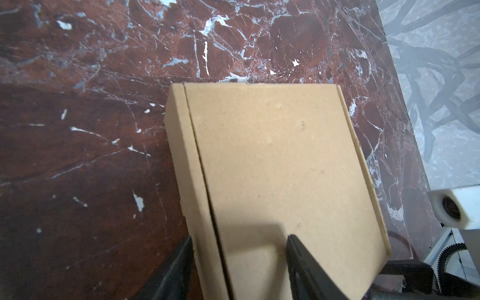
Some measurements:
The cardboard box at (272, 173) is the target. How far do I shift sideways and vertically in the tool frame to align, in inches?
0.8 in to the right, 1.2 in up
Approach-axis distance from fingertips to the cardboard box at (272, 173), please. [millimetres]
22 mm
